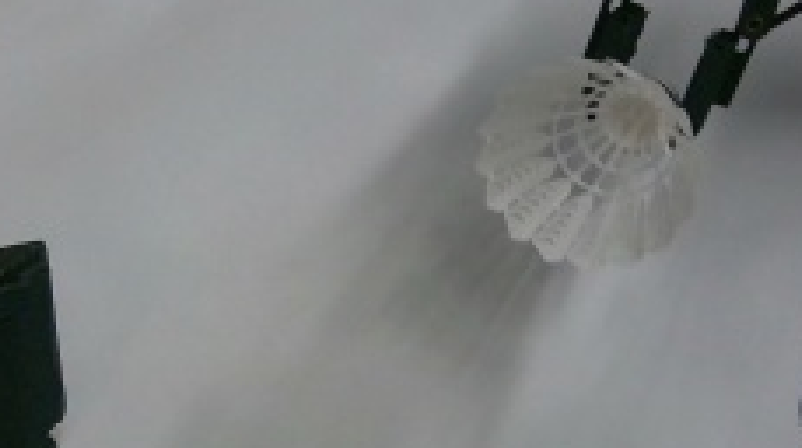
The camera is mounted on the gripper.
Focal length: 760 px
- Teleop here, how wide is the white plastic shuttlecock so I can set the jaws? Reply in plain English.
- Looks like 63 millimetres.
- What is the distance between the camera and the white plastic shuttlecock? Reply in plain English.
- It's roughly 240 millimetres from the lens.
